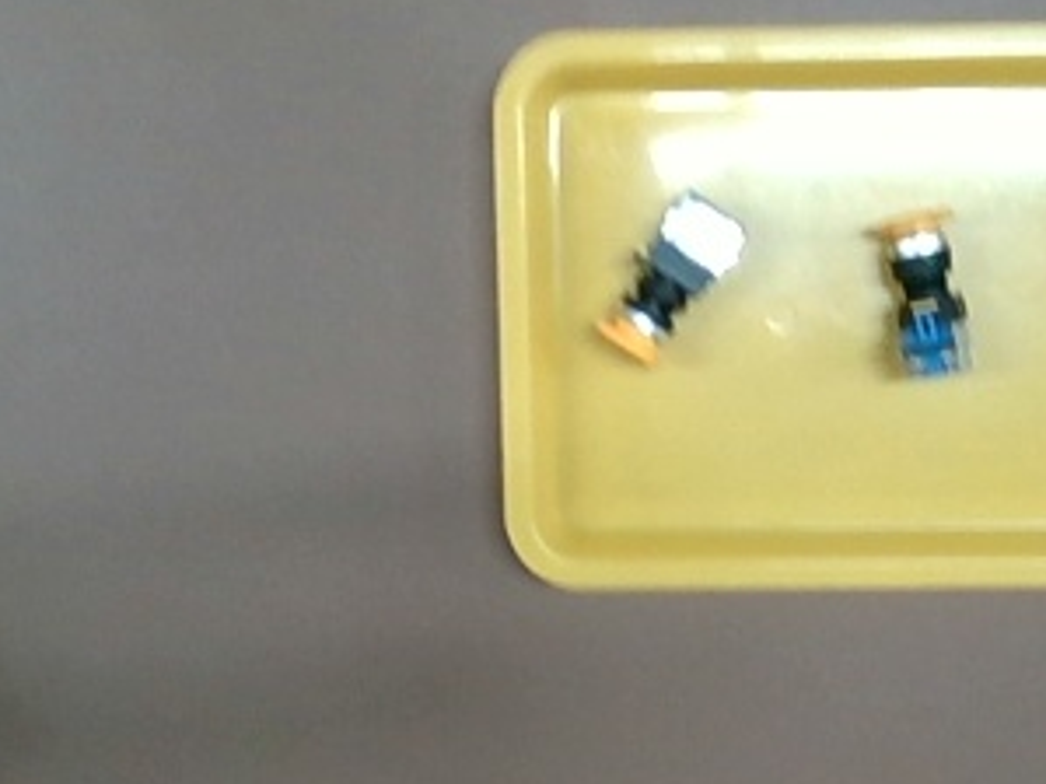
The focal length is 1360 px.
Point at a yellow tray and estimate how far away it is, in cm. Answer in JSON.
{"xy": [778, 456], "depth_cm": 68.6}
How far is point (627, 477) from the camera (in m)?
0.69
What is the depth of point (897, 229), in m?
0.65
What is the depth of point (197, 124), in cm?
66.8
